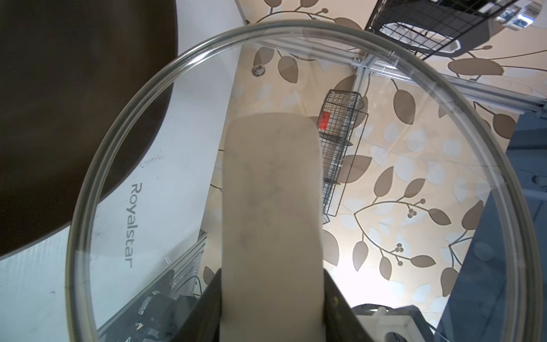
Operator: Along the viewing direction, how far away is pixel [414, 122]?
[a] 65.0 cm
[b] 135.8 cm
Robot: a
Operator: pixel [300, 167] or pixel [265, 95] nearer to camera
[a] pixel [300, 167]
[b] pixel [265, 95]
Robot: a
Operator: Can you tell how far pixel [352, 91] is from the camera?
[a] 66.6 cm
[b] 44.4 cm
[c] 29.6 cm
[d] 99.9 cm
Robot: a
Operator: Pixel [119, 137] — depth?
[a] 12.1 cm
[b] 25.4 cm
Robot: a
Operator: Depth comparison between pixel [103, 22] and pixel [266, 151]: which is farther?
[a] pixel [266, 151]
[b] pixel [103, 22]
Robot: b
